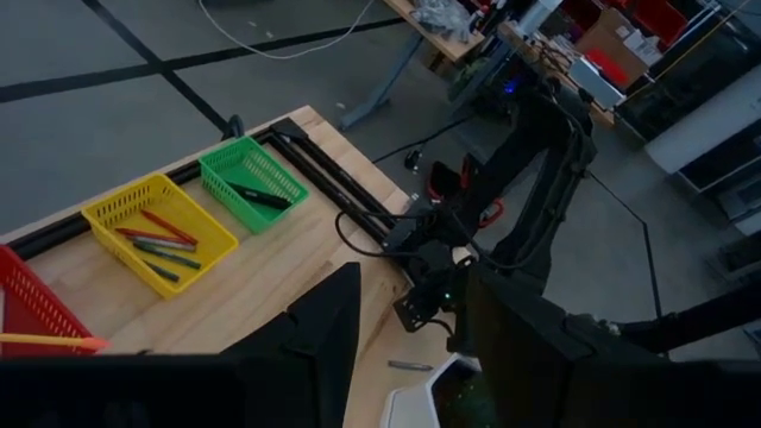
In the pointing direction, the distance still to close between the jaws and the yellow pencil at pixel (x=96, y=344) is 21 centimeters.
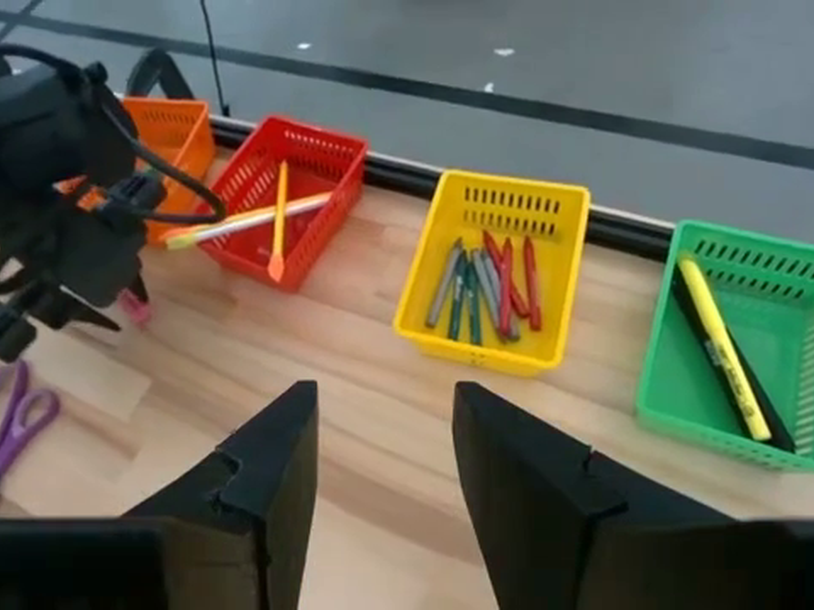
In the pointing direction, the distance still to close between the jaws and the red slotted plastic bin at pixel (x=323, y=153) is 44 centimeters.
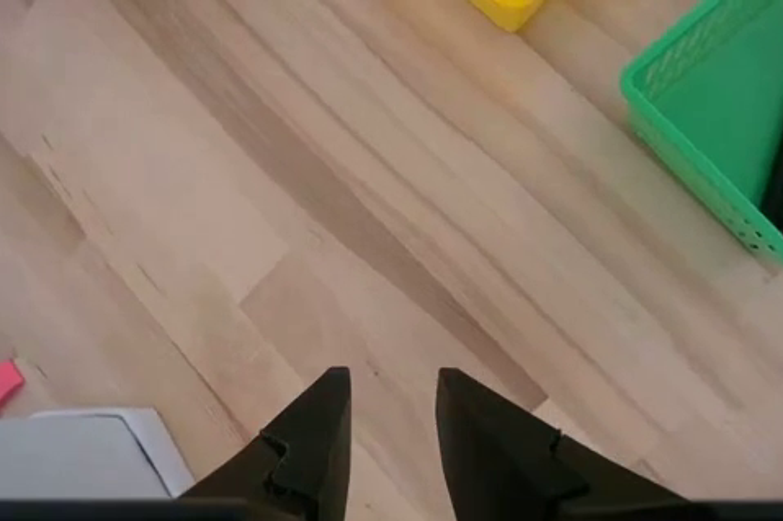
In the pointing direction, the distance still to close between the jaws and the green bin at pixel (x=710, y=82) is 17 centimeters.
